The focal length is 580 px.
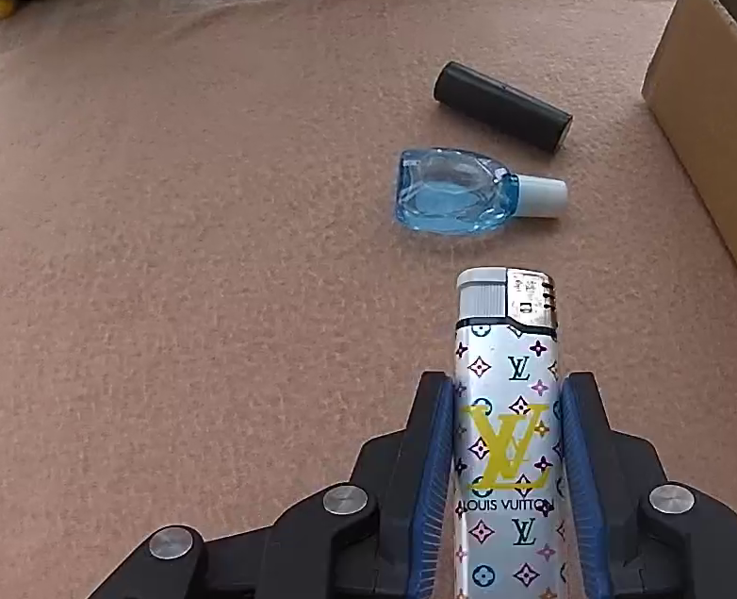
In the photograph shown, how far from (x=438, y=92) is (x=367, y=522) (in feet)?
0.546

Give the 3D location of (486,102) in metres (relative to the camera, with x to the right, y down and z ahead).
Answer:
(0.041, -0.070, 0.196)

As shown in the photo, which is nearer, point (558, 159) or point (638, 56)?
point (558, 159)

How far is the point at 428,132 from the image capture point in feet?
0.670

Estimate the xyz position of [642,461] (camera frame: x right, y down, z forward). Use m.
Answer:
(0.042, 0.027, 0.083)

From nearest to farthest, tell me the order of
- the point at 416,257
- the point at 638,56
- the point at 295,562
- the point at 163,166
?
1. the point at 295,562
2. the point at 416,257
3. the point at 163,166
4. the point at 638,56

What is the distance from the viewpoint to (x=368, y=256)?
0.179 meters

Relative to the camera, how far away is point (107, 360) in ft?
0.543

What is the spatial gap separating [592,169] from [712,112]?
49mm

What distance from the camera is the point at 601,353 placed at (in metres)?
0.159

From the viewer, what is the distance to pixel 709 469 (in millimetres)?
139

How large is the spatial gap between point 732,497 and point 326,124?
0.184 meters

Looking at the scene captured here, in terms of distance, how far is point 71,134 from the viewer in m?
0.213

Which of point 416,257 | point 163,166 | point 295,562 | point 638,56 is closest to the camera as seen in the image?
point 295,562

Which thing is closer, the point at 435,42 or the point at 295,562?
the point at 295,562

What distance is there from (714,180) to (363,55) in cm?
14.8

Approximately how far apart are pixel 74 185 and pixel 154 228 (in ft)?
0.150

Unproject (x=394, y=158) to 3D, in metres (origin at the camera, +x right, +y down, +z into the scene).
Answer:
(0.008, -0.049, 0.198)

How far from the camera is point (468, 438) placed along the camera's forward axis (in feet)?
0.355

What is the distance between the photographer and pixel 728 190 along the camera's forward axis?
16.3 centimetres

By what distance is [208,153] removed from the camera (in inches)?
8.01

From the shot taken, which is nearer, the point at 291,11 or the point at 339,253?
the point at 339,253

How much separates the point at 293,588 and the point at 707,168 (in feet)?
0.608
